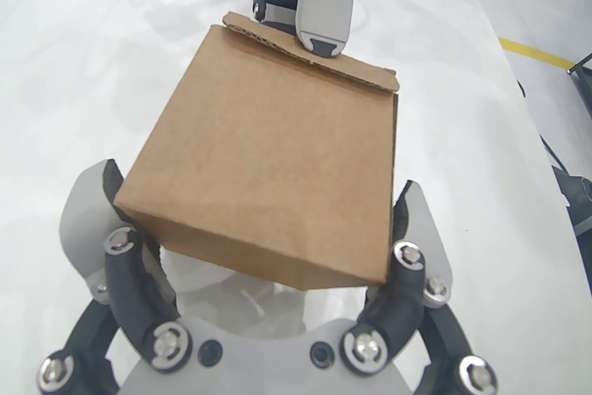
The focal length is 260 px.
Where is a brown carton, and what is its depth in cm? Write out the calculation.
Position in the image: (262, 169)
Edge pixels: (160, 116), (390, 201)
Span in pixels = √((390 - 160)² + (201 - 116)²) = 245 px
Physical span ≈ 8.1 cm
Distance = focal length · physical span / span in pixels = 260 · 8.1 / 245 = 8.6 cm
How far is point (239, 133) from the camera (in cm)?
8.6
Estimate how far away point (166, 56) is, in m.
0.195
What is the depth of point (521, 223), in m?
0.195
